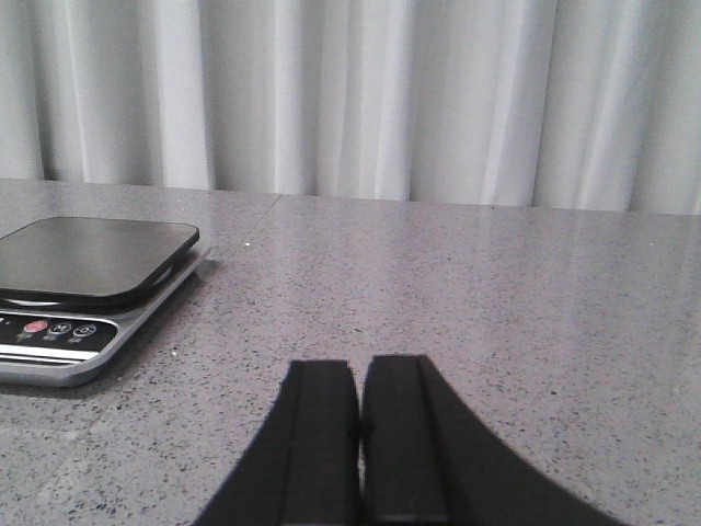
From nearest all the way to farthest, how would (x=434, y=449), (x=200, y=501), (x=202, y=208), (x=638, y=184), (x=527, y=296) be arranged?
(x=434, y=449)
(x=200, y=501)
(x=527, y=296)
(x=202, y=208)
(x=638, y=184)

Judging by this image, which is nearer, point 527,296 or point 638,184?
point 527,296

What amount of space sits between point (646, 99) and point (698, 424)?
498mm

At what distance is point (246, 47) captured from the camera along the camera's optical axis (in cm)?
70.9

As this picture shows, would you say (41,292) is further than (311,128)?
No

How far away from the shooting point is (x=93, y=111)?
0.717 meters

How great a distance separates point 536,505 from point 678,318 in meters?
0.431

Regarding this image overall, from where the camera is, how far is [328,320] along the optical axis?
394 mm

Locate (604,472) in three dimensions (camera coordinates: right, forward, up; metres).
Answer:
(0.123, 0.260, -0.106)

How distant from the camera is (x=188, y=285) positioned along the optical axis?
1.449 feet

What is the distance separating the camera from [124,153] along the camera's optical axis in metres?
0.756

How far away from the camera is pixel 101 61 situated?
27.65 inches

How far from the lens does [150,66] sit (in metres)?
0.723

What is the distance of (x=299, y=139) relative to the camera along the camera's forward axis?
725 millimetres

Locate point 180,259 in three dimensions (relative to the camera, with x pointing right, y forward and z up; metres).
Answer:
(-0.128, 0.413, -0.007)

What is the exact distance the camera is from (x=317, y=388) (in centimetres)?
9.6

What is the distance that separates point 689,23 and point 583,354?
0.499m

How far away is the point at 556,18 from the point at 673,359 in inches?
18.20

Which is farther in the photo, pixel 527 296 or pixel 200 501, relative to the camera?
pixel 527 296

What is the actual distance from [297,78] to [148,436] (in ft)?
1.734

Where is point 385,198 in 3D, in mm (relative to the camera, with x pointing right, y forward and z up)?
(52, 732, 70)

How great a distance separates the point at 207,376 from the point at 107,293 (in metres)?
0.085

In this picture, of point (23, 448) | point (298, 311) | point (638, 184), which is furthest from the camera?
point (638, 184)
